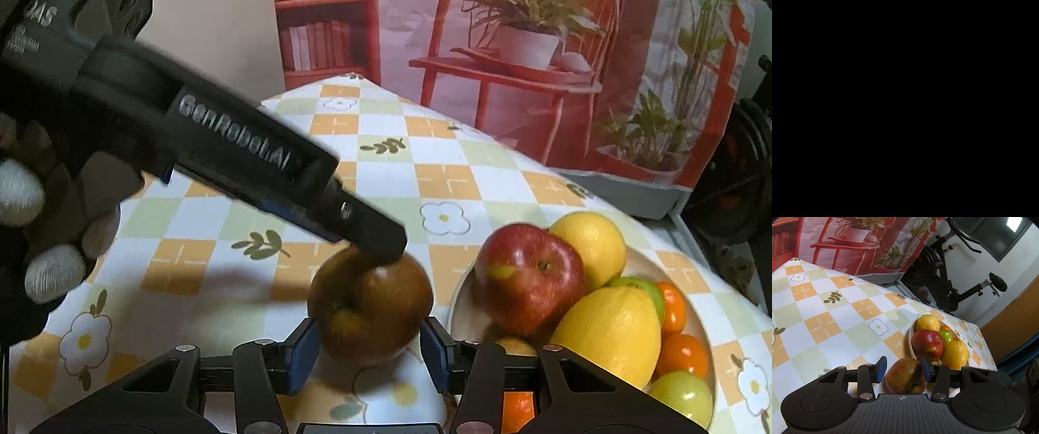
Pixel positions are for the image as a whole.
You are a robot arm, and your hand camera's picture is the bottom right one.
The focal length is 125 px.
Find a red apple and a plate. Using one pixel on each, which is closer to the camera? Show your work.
Red apple: at (927, 345), depth ≈ 21.2 cm
Plate: at (910, 337), depth ≈ 25.1 cm
Comparison: 21.2 < 25.1
Closer to the camera: red apple
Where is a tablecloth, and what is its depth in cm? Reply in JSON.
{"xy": [830, 325], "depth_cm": 19.5}
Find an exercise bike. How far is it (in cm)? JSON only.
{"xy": [947, 283], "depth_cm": 96.5}
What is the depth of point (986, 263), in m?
0.970
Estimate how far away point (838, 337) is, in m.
0.192
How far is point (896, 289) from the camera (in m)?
1.288
